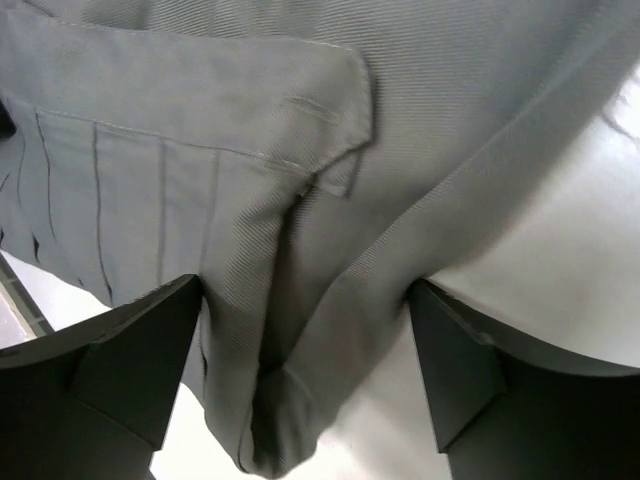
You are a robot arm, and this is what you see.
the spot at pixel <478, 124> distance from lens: 5 inches
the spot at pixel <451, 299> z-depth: 5 inches
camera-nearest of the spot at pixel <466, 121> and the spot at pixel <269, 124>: the spot at pixel <466, 121>
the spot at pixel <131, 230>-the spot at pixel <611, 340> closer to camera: the spot at pixel <611, 340>
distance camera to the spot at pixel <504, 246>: 5 inches
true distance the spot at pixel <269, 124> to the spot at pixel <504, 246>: 4 inches
